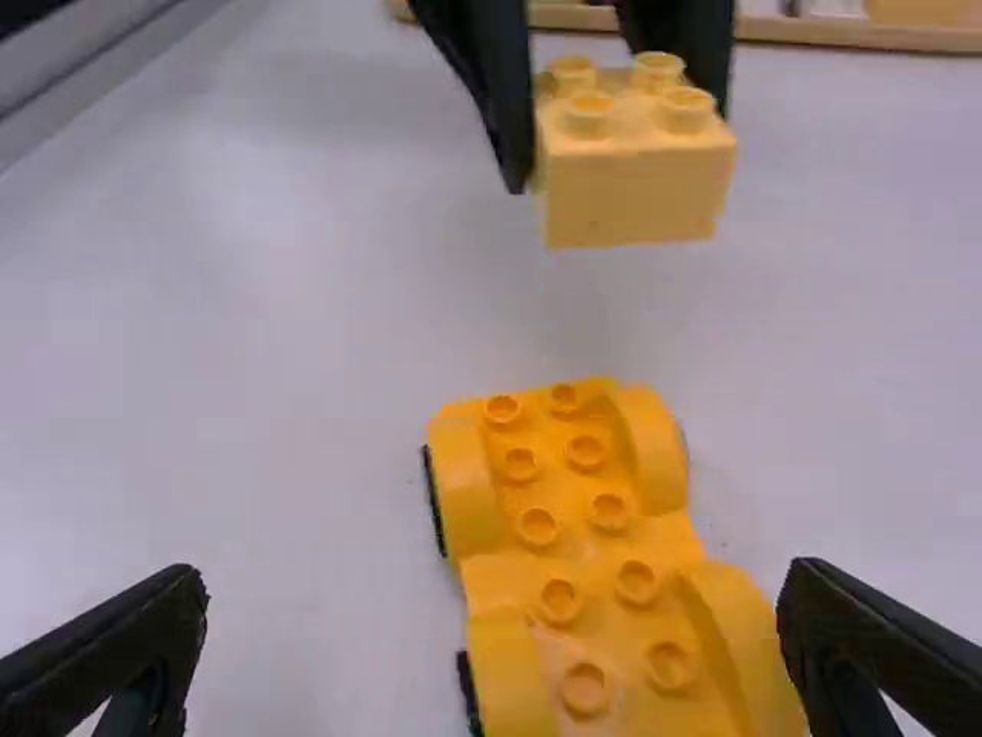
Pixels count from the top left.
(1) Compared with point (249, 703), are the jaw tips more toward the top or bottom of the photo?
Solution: top
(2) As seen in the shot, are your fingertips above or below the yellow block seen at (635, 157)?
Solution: below
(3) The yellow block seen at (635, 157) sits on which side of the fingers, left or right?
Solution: right
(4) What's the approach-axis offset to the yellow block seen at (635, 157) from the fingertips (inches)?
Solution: 1.4
